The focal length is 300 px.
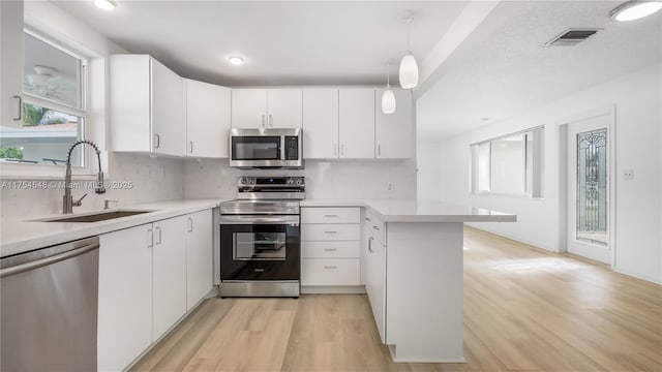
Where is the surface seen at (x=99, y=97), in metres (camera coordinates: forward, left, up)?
(2.41, 1.84, 0.70)

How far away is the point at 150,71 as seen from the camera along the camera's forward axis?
2.48m

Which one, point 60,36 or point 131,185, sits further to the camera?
point 131,185

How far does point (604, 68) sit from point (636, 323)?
8.99 feet

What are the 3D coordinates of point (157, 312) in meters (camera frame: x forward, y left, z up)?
(1.94, 1.11, -0.81)

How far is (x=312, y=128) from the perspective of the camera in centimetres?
330

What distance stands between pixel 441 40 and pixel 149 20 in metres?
2.29

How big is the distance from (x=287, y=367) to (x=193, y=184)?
251 centimetres

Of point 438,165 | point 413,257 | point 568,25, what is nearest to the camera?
point 413,257

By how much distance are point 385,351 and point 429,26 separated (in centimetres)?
236

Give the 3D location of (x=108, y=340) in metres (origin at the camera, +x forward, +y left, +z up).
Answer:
(1.51, 1.11, -0.77)

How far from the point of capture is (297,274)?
9.55ft

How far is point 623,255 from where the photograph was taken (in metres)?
3.65

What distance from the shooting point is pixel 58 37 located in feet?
6.86

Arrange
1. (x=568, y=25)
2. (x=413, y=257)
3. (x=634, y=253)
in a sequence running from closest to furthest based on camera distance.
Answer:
(x=413, y=257) < (x=568, y=25) < (x=634, y=253)

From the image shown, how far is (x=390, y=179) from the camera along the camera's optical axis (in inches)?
143

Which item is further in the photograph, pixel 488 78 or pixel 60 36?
pixel 488 78

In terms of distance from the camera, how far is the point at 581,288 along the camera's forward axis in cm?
312

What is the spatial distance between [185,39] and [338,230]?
7.15ft

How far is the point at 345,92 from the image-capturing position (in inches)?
130

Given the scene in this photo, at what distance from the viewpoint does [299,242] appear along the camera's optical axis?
2930mm

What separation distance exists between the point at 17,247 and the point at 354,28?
2.31m

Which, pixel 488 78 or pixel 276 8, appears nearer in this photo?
pixel 276 8
